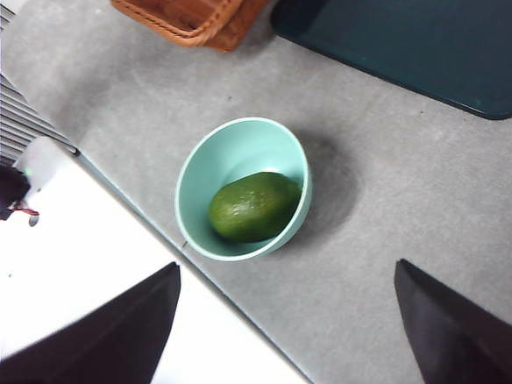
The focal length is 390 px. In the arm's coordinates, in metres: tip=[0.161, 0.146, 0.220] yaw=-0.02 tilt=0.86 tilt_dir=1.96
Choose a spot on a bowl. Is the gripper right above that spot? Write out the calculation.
Bowl: pixel (229, 155)
Going straight down, the gripper lands at: (402, 316)
Offset right in the image: about -0.135 m
Offset up in the image: about 0.140 m
Image right, in the arm's axes = (cos(yaw), sin(yaw)) = (cos(-0.02), sin(-0.02)) = (1.000, -0.020)
Image up, in the arm's axes = (-sin(yaw), cos(yaw)) = (0.020, 1.000)
Move = offset right * image right + offset up * image up = -0.135 * (1.000, -0.020) + 0.140 * (0.020, 1.000) = (-0.132, 0.143) m
Goal = tip + move = (0.161, 0.146) + (-0.132, 0.143) = (0.029, 0.289) m
Length of the move = sqrt((-0.132)^2 + 0.143^2) = 0.195 m
Lined up (within 0.02 m)? 0.195 >= 0.02, so no
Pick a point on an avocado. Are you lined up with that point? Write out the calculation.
Avocado: pixel (254, 205)
Going straight down, the gripper lands at: (402, 316)
Offset right in the image: about -0.095 m
Offset up in the image: about 0.080 m
Image right, in the arm's axes = (cos(yaw), sin(yaw)) = (cos(-0.02), sin(-0.02)) = (1.000, -0.020)
Image up, in the arm's axes = (-sin(yaw), cos(yaw)) = (0.020, 1.000)
Move = offset right * image right + offset up * image up = -0.095 * (1.000, -0.020) + 0.080 * (0.020, 1.000) = (-0.093, 0.082) m
Goal = tip + move = (0.161, 0.146) + (-0.093, 0.082) = (0.068, 0.228) m
Length of the move = sqrt((-0.093)^2 + 0.082^2) = 0.124 m
Lined up (within 0.02 m)? 0.124 >= 0.02, so no
